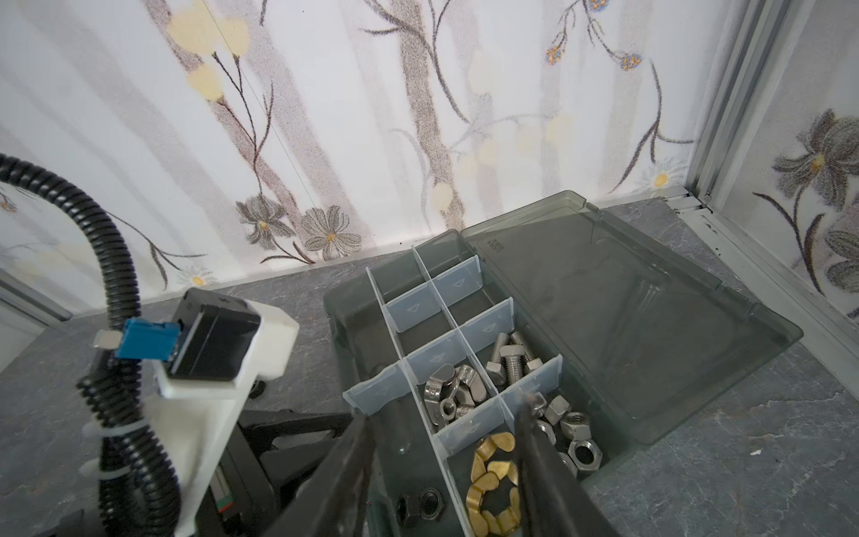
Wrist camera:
If the camera image were flipped horizontally, on which side of the black nut located at (407, 504) would the hex nut located at (559, 407) appear, left or right?
(A) left
(B) right
Answer: A
When the black nut located at (407, 504) and the hex nut located at (559, 407) are slid together sideways, which edge of the hex nut located at (559, 407) makes contact, right or left?
(A) right
(B) left
Answer: B
